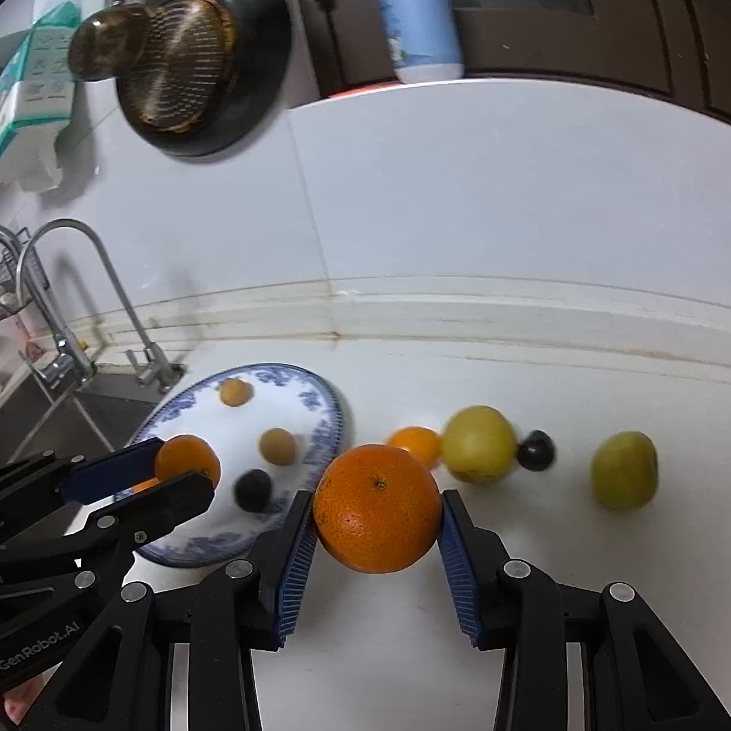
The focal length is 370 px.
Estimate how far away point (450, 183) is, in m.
0.264
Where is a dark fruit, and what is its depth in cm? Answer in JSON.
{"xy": [537, 452], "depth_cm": 21.8}
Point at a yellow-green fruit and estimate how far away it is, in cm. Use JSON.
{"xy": [626, 460], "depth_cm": 17.1}
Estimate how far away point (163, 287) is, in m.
0.439
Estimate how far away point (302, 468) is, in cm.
25.5
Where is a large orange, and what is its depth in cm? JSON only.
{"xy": [376, 506], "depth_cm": 10.2}
